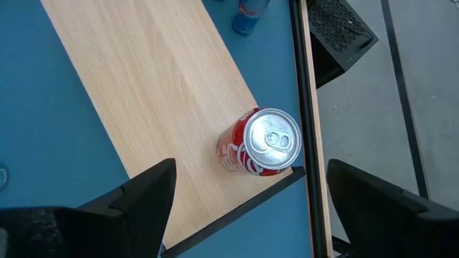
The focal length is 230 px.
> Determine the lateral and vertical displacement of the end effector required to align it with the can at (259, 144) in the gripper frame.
Right: 1.3 cm, then down: 2.5 cm.
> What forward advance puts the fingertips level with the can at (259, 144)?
Roughly 8.6 cm.
